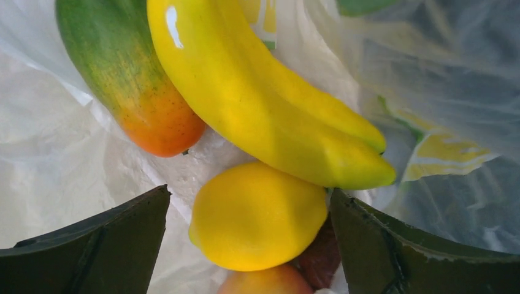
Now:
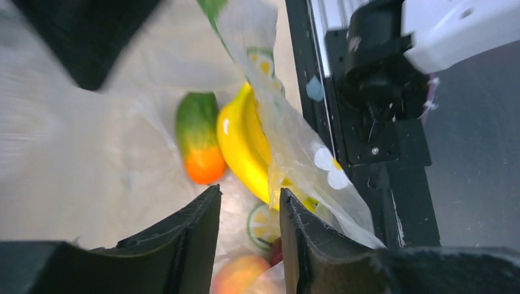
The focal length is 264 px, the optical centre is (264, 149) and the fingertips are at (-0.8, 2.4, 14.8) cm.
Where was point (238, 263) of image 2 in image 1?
[246, 286]
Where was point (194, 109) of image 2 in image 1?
[94, 8]
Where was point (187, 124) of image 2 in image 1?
[90, 46]
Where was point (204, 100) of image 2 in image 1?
out of view
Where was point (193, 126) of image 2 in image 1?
[103, 47]
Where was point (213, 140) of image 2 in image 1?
[159, 69]
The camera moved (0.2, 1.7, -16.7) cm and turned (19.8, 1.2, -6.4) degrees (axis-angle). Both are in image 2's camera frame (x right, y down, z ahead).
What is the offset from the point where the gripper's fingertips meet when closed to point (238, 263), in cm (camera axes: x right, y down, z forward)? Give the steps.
Same point in image 1: (246, 286)
Lens distortion: small
With the camera's turn undone = (246, 286) rotated by (-19.8, -1.2, 6.4) degrees = (208, 430)
Disparity in y = 430 - 263 = 167 px
Pixels from centre = 430 - 149 = 281 px
Depth = (focal length × move down - pixels from centre × move ahead) / disparity = (264 × 1.7 - 281 × (-16.7)) / 167 = (448.8 - (-4692.7)) / 167 = 5141.5 / 167 = 30.8 cm
Right of the camera = (x - centre x) × depth / focal length = (238 - 264) × 30.8 / 264 = -3.0 cm
Down from the camera = (y - centre y) × depth / focal length = (263 - 149) × 30.8 / 264 = 13.3 cm
From the fingertips = (right, down, depth) - fingertips = (-3.0, 13.3, 30.8) - (-0.8, 2.4, 14.8) = (-2.2, 10.9, 16.0) cm
Between the fingers? no
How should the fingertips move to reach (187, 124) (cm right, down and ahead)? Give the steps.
Same point in image 1: (90, 46)
Lens distortion: small
With the camera's turn undone = (90, 46) rotated by (-19.8, -1.2, 6.4) degrees = (103, 124)
Disparity in x = 103 - 187 = -84 px
Pixels from centre = 103 - 264 = -161 px
Depth = (focal length × move right - pixels from centre × move ahead) / disparity = (264 × 0.2 - (-161) × (-16.7)) / (-84) = (52.8 - 2688.7) / (-84) = -2635.9 / (-84) = 31.4 cm
Right of the camera = (x - centre x) × depth / focal length = (187 - 264) × 31.4 / 264 = -9.2 cm
Down from the camera = (y - centre y) × depth / focal length = (124 - 149) × 31.4 / 264 = -3.0 cm
From the fingertips = (right, down, depth) - fingertips = (-9.2, -3.0, 31.4) - (-0.8, 2.4, 14.8) = (-8.4, -5.4, 16.6) cm
Between the fingers? no
